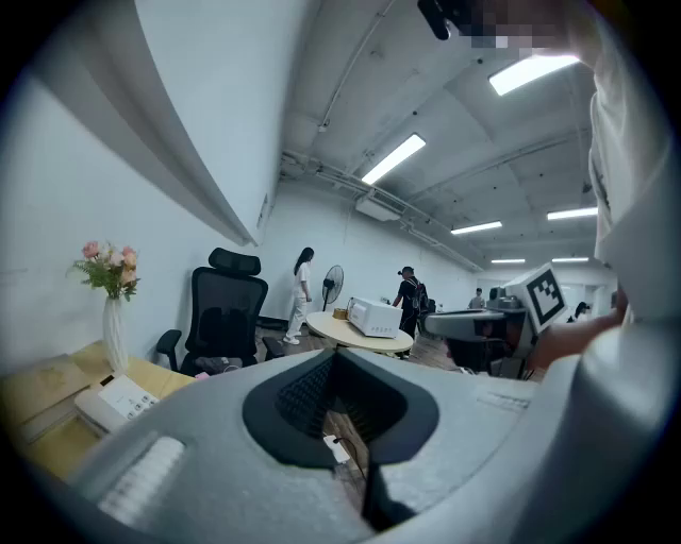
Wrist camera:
Find the depth of pixel (381, 278). Report lengths in metres. Return JSON.
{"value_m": 3.89}
Is pixel (350, 141) nearer the camera than pixel (439, 298) is? Return JSON.
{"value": true}
If I'm looking through this camera, how far away is pixel (269, 272) in metres? Return JSON.
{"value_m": 2.95}
I need to know if pixel (470, 235) is closer than 2 m to the camera. Return JSON.
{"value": false}
